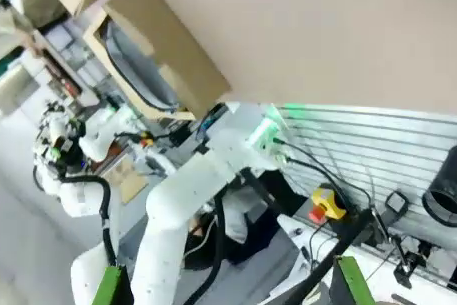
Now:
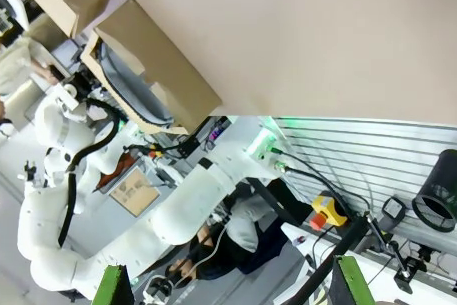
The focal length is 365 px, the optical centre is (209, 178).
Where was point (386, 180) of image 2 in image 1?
[390, 174]
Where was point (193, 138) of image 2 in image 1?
[185, 127]
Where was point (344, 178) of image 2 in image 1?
[346, 171]
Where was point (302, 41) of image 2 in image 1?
[330, 27]
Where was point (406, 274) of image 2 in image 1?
[406, 269]
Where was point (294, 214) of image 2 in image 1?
[286, 206]
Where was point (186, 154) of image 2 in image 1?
[178, 143]
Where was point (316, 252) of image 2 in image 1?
[313, 245]
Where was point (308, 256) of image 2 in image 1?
[304, 248]
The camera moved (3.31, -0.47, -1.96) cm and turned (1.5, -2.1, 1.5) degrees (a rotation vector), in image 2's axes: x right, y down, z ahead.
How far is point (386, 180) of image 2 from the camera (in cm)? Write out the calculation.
Match in image 1: (390, 174)
Lens distortion: too large to triangulate
Depth: about 69.0 cm
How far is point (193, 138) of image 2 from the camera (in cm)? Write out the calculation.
Match in image 1: (185, 127)
Lens distortion: small
Corrected for the turn = (185, 127) rotated by (-1.5, 2.1, -1.5) degrees = (197, 137)
Disparity in x = 197 - 193 = 4 px, too small to triangulate
Depth: about 253.5 cm
